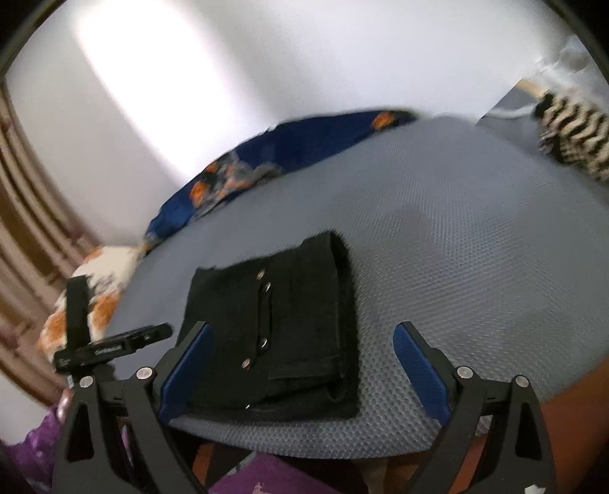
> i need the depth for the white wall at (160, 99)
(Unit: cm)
48.7 cm
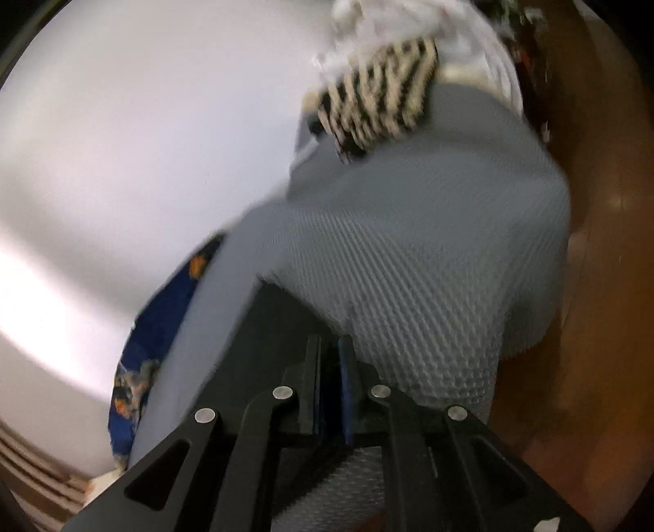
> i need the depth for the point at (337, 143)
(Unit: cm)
45.8 cm
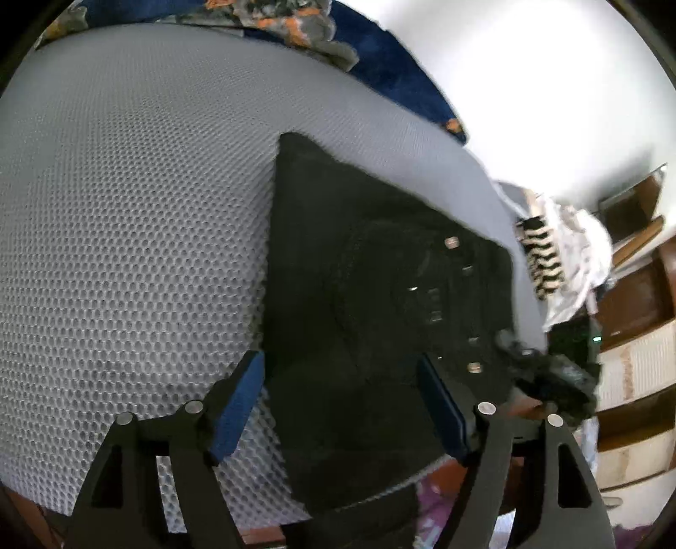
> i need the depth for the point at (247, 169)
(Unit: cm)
17.9 cm
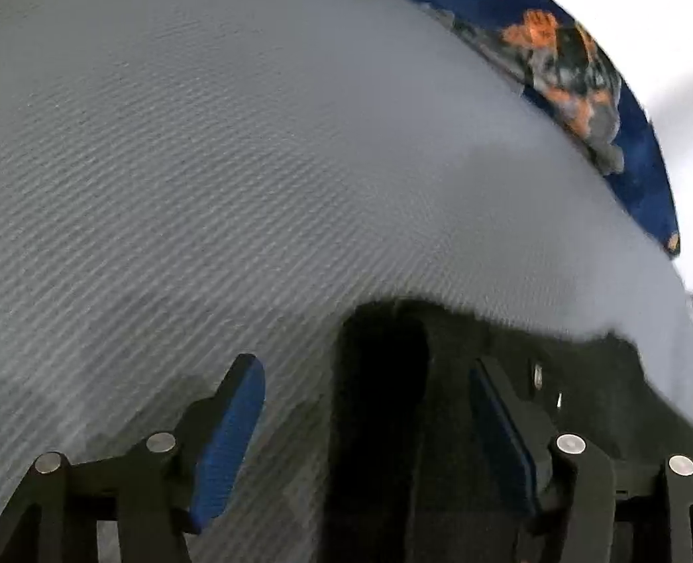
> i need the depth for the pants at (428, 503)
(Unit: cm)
12.6 cm
